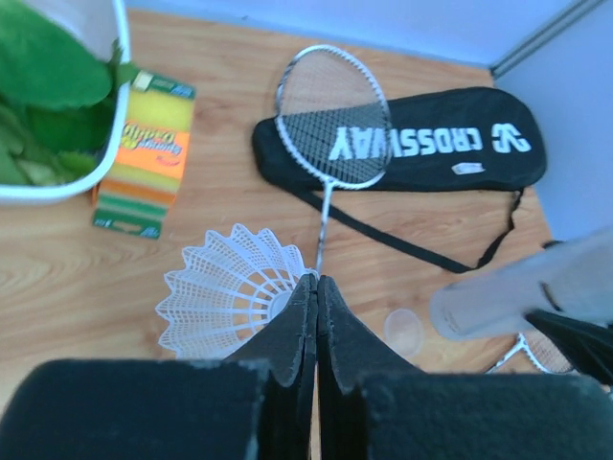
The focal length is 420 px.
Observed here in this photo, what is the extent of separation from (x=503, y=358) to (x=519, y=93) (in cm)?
61.5

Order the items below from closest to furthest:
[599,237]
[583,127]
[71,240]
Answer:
[599,237], [71,240], [583,127]

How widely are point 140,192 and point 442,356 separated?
1.510 feet

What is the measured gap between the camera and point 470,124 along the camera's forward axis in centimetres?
79.9

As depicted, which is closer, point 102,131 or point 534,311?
point 534,311

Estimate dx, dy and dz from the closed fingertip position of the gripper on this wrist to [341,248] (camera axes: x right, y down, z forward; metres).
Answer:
(0.045, 0.007, 0.421)

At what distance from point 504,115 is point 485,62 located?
15.3 cm

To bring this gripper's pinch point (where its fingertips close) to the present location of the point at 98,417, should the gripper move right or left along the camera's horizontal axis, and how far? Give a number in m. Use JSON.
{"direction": "left", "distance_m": 0.020}

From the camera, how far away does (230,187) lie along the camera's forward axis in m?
0.521

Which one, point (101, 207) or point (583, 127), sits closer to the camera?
point (101, 207)

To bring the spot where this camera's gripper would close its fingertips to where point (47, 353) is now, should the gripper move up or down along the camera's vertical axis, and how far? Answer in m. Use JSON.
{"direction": "down", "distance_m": 0.093}

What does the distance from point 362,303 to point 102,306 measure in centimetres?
31.4

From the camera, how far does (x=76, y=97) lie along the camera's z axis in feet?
1.175

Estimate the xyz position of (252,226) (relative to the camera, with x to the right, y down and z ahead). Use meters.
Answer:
(-0.067, -0.004, 0.518)

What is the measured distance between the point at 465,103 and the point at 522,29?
217 millimetres

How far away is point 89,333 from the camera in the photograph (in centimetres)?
40.1

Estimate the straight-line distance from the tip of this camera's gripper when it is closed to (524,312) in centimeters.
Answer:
25.5

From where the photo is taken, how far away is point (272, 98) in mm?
598

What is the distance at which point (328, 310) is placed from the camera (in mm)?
108

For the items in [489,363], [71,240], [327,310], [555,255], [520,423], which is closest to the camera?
[520,423]

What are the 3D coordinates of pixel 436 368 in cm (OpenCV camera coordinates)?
(18.6, 19.8, 58.1)

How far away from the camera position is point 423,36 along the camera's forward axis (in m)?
0.785

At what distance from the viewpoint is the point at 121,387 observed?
3.3 cm

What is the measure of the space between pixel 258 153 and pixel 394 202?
23.4cm

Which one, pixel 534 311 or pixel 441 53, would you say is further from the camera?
pixel 441 53

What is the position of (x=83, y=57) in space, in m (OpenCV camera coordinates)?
(-0.203, -0.157, 0.383)

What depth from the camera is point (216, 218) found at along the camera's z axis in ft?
1.638
